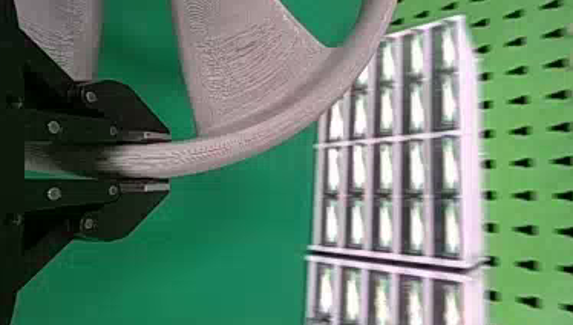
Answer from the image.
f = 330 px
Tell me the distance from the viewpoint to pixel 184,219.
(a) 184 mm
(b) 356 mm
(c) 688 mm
(b) 356 mm
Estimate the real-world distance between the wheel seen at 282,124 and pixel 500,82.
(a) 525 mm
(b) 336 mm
(a) 525 mm
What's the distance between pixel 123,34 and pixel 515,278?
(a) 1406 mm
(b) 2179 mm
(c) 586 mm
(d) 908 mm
(c) 586 mm
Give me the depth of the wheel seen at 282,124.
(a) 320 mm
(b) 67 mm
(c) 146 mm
(c) 146 mm
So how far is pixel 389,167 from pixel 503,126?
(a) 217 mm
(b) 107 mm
(a) 217 mm
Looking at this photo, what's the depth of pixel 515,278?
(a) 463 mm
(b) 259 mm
(a) 463 mm
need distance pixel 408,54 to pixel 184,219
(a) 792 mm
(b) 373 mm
(b) 373 mm
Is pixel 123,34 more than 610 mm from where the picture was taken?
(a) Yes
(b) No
(b) No
